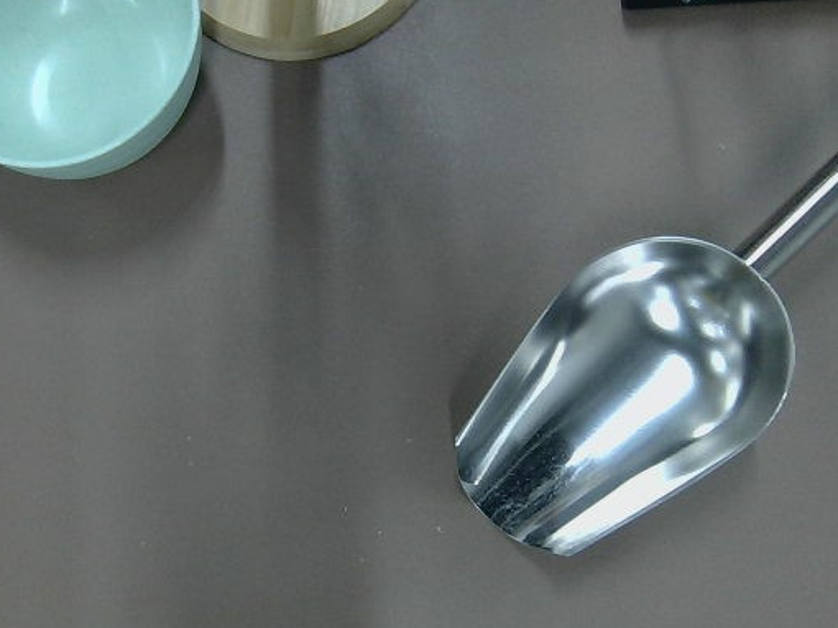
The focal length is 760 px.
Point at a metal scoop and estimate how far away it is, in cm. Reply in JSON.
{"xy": [635, 397], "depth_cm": 32.7}
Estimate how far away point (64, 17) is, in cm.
39.6
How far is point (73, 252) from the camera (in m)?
0.387
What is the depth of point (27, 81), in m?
0.392
